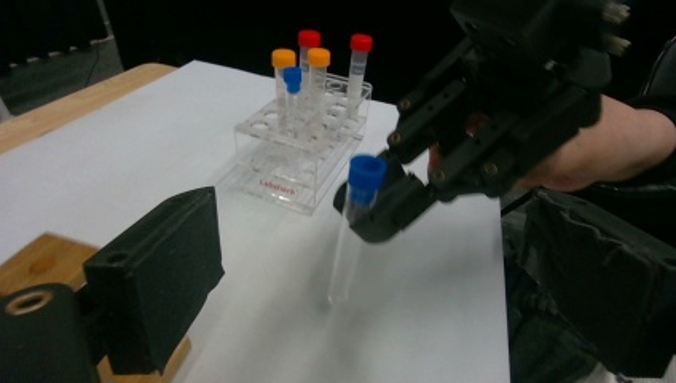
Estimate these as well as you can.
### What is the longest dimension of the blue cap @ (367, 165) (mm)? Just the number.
24

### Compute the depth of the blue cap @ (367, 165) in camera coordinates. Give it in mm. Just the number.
166

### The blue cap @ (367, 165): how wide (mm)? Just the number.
15

